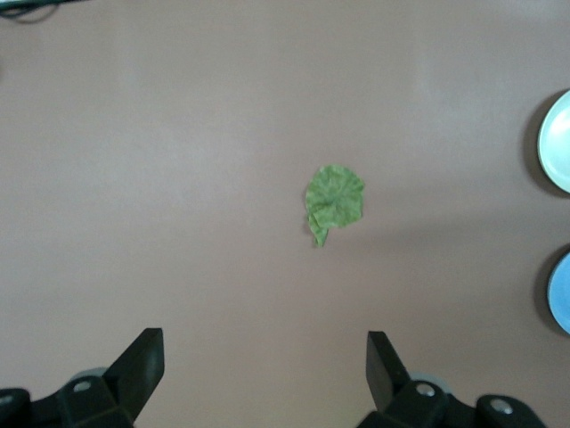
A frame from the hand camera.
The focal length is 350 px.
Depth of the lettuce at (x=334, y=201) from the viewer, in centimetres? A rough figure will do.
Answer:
62 centimeters
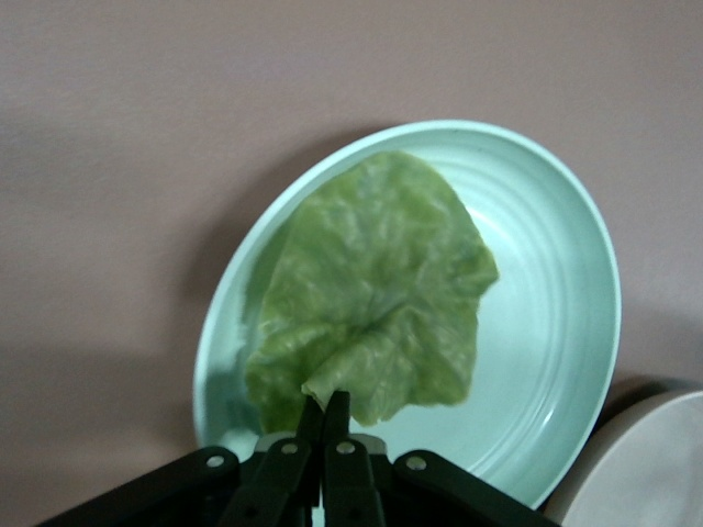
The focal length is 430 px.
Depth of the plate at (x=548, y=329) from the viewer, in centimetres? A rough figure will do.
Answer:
22 centimeters
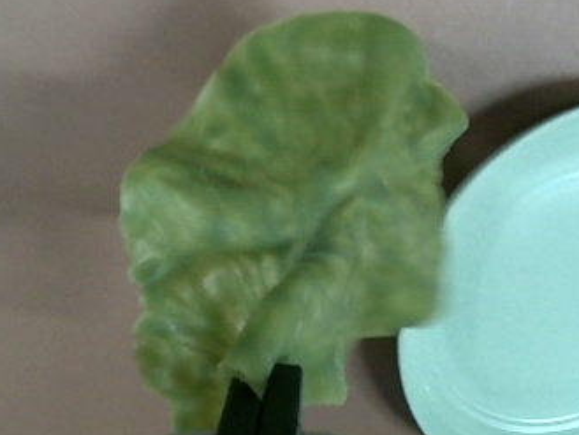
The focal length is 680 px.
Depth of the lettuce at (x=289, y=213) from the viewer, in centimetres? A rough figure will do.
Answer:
16 centimeters
